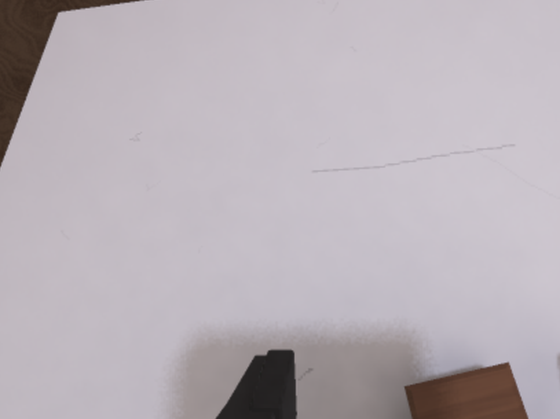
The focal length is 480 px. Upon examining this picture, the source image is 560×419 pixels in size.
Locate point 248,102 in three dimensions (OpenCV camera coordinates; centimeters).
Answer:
(-1.2, -4.5, 20.3)

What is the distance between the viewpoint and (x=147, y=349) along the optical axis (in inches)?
6.60

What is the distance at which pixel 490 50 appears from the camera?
180 millimetres

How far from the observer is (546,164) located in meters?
0.153

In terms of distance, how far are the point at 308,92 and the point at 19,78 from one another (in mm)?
435

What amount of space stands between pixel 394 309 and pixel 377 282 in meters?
0.011

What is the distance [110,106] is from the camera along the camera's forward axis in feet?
0.738

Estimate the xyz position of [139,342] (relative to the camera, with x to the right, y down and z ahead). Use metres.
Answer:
(-0.047, 0.046, 0.170)

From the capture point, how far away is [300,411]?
0.471 feet

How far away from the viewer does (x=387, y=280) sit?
0.153m

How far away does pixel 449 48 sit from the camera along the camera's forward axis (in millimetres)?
186

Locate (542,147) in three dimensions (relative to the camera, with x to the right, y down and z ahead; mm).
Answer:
(92, -22, 156)

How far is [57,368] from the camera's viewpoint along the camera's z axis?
0.175m

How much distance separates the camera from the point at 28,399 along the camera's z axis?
0.568 feet
